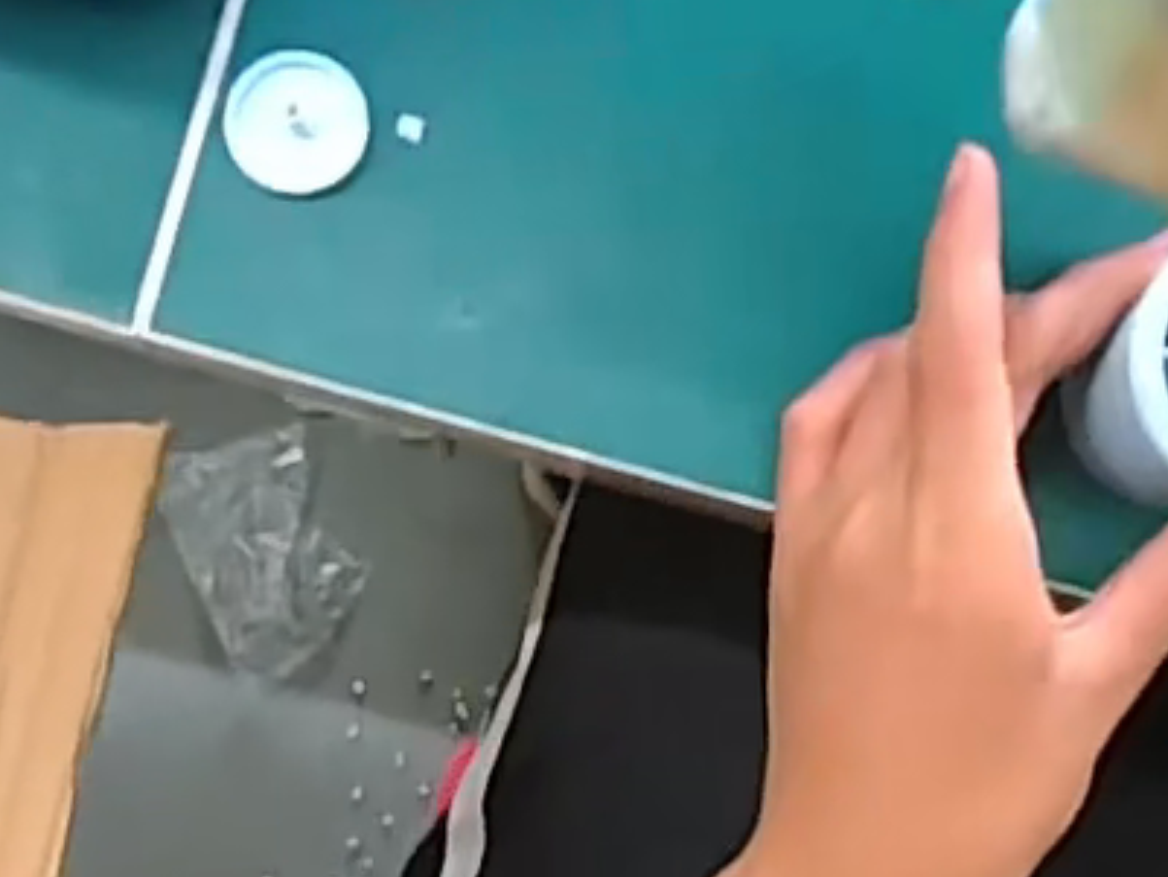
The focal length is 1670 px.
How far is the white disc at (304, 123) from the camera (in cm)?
37.9
